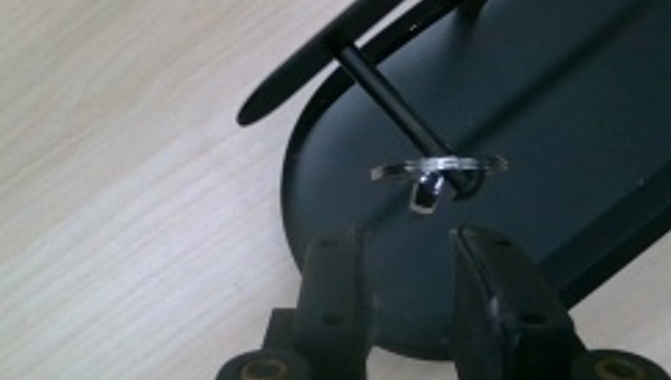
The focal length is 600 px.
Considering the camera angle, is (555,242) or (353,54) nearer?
(353,54)

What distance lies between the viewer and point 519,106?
0.304m

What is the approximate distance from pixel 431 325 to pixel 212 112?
0.504ft

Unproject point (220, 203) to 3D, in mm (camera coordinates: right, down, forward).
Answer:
(-58, 7, 304)

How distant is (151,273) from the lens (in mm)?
302

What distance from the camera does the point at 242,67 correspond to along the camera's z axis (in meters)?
0.310

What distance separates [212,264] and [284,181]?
5.6 cm

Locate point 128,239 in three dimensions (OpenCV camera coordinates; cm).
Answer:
(-10.4, 2.5, 30.4)

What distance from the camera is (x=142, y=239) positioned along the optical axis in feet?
0.997

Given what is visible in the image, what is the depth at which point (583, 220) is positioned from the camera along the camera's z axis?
29.9 centimetres

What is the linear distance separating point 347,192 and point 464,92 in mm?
77

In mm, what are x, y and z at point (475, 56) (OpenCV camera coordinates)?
(70, -66, 306)

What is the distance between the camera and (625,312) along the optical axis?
29.5cm

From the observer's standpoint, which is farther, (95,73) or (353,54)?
(95,73)

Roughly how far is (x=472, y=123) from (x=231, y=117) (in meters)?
0.121

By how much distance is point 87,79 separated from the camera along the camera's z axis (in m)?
0.311

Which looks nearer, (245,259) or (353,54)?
(353,54)

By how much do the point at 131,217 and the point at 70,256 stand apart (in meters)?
0.037

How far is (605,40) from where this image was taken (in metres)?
0.306

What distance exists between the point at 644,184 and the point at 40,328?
1.028 feet

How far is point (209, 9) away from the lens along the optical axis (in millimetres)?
313
